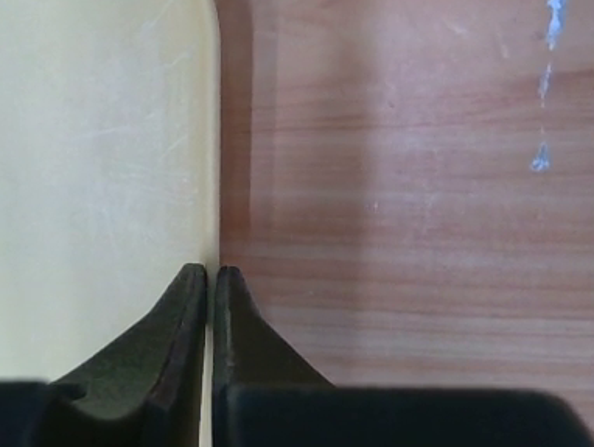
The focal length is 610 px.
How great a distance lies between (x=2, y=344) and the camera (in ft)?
0.542

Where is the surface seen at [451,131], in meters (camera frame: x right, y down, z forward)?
(0.036, -0.021, 0.144)

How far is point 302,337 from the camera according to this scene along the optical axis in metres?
0.161

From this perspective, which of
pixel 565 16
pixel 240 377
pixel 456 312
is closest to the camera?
pixel 240 377

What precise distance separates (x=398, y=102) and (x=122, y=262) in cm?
8.1

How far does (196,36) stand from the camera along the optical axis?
13.9 centimetres

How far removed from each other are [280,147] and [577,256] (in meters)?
0.076

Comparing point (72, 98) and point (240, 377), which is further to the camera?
point (72, 98)

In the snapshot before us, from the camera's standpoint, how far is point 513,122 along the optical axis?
5.61 inches

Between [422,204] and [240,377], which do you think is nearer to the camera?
[240,377]

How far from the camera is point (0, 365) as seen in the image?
16.7 cm

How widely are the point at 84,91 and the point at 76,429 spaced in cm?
12.0

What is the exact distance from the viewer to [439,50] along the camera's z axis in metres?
0.138

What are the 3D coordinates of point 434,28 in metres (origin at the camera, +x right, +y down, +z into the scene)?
(0.031, -0.044, 0.137)

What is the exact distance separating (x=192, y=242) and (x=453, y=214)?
0.065 m

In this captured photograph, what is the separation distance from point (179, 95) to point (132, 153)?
19 millimetres

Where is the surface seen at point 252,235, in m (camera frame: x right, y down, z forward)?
(-0.012, 0.003, 0.154)

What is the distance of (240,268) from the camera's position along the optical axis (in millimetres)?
156

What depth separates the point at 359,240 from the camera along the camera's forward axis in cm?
15.2

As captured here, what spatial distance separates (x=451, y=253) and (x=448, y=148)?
0.026 metres

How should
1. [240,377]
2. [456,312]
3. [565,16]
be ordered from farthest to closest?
[456,312] → [565,16] → [240,377]

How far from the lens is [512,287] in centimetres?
15.4
